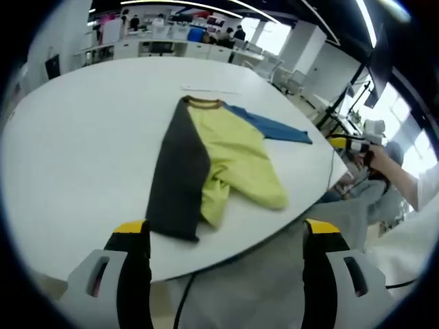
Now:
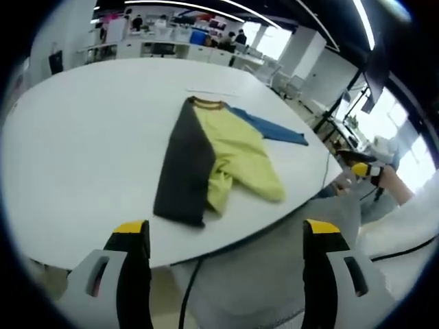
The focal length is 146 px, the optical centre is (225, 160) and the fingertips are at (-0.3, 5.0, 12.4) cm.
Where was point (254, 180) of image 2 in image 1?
[253, 187]
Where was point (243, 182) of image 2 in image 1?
[241, 191]
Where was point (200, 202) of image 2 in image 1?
[193, 215]
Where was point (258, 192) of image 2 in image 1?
[258, 201]
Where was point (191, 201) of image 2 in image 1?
[183, 213]
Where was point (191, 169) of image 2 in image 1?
[184, 177]
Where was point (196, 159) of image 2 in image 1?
[190, 165]
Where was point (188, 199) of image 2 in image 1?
[180, 211]
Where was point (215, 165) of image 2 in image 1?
[210, 172]
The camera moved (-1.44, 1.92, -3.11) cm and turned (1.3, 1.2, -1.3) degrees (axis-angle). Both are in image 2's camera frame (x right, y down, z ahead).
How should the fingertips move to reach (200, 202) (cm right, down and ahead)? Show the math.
Same point in image 1: (193, 215)
Lens distortion: too large to triangulate
Depth ≈ 24.6 cm
Right of the camera ≈ -4.4 cm
Down from the camera ≈ 7.4 cm
Offset = (right, down, depth) - fingertips = (-4.4, 7.4, 24.6) - (-0.3, 5.0, 12.4) = (-4.1, 2.4, 12.2) cm
Would closing now pinch that exact spot? no
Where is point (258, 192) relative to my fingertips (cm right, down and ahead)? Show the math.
Same point in image 1: (258, 201)
Lens distortion: small
With the camera's turn undone = (258, 201) rotated by (-1.3, -1.2, 1.3) degrees = (254, 205)
Disparity in y = 205 - 192 = 13 px
Pixels from centre = 205 - 160 = 45 px
Depth = (focal length · move down - pixels from centre · move ahead) / disparity = (146 · 1.92 - 45 · (-3.11)) / 13 = (280.32 - (-139.95)) / 13 = 420.27 / 13 = 32.3 cm
Right of the camera ≈ 7.7 cm
Down from the camera ≈ 7.4 cm
Offset = (right, down, depth) - fingertips = (7.7, 7.4, 32.3) - (-0.3, 5.0, 12.4) = (8.0, 2.4, 19.9) cm
Would closing now pinch that exact spot? no
